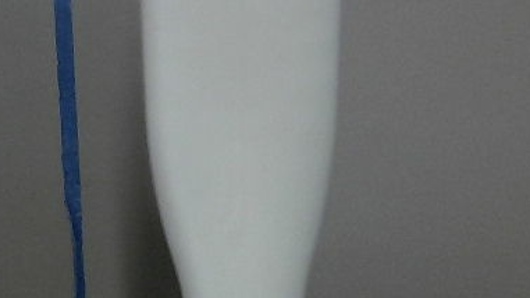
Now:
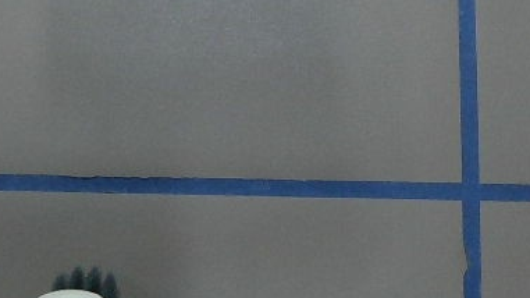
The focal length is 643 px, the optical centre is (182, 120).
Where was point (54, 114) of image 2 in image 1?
out of view
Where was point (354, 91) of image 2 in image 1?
out of view
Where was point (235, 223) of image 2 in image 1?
out of view
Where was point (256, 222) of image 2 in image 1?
out of view
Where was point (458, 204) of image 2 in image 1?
out of view
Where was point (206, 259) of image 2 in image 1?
out of view
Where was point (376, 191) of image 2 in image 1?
out of view
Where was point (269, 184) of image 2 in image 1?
out of view
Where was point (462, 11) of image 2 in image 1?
out of view
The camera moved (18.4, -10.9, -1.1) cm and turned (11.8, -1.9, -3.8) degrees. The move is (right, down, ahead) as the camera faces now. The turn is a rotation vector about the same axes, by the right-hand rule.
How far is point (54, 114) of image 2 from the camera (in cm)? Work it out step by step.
Same point in image 1: out of view, so can't triangulate
Depth ≈ 38.6 cm
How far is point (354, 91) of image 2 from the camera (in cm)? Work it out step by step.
Same point in image 1: out of view, so can't triangulate
Depth ≈ 38.0 cm
